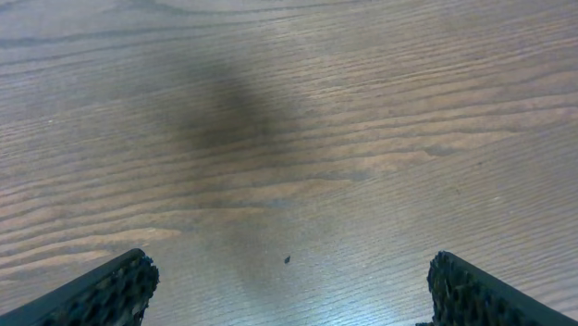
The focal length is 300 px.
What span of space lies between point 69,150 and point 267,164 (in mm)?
182

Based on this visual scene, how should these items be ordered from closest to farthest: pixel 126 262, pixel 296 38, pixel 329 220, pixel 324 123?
pixel 126 262 → pixel 329 220 → pixel 324 123 → pixel 296 38

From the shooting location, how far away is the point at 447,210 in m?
0.28

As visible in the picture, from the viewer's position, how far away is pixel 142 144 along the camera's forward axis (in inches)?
11.02

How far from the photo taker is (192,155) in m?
0.28

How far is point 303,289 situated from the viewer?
25.3 centimetres

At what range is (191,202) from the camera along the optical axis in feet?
0.88

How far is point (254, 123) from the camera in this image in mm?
289

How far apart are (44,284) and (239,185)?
0.18 meters

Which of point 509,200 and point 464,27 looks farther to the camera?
point 464,27

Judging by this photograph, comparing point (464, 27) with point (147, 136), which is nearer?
point (147, 136)

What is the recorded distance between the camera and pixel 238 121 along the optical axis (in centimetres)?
28.9

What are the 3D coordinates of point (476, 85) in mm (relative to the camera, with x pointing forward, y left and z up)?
(311, -197, 81)

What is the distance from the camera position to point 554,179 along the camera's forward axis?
0.29 m

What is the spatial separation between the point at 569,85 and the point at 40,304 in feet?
1.47

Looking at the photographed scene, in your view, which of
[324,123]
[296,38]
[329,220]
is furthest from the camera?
[296,38]

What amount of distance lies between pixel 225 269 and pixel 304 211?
0.08m

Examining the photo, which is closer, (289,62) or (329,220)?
(329,220)

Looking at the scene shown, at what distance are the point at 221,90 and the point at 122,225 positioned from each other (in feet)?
0.50

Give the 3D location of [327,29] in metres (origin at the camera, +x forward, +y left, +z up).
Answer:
(0.321, -0.042, 0.143)

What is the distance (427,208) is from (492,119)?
12.0cm

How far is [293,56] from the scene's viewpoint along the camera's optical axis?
0.31 metres

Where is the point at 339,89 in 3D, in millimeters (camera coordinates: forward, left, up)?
(303, -51, 74)
